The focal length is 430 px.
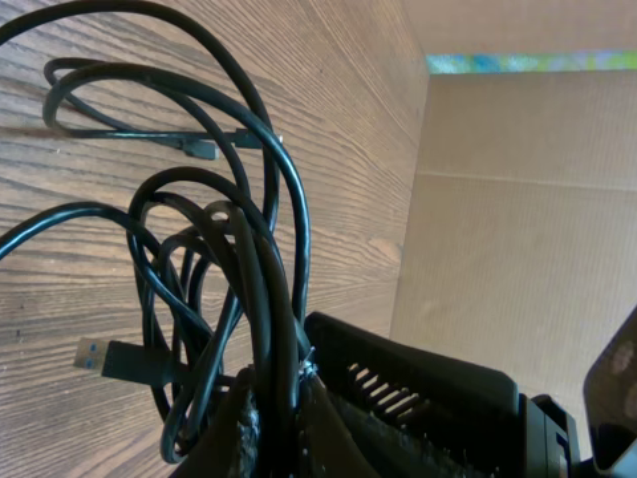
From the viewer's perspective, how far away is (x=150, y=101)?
0.834 feet

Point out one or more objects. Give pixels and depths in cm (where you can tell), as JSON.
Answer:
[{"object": "cables", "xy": [255, 227]}, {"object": "plain tan cardboard wall", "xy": [522, 239], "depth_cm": 85.1}]

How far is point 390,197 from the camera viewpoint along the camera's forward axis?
0.789 m

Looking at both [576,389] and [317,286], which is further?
[576,389]

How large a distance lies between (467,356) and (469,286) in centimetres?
13.9

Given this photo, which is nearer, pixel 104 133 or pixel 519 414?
pixel 519 414

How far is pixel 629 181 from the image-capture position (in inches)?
31.17

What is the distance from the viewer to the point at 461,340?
88.3cm

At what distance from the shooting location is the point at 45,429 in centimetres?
21.9

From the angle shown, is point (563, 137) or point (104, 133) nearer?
point (104, 133)

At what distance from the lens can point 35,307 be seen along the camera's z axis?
0.673 ft

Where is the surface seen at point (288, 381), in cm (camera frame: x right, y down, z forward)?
(-0.6, 2.9, 8.6)

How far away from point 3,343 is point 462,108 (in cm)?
90.1

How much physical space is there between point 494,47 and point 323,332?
2.651 ft

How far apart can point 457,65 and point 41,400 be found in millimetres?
918

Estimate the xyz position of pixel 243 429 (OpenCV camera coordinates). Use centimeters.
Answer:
(-1.2, 3.0, 6.7)

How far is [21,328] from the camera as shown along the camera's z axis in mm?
200

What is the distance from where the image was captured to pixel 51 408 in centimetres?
22.1
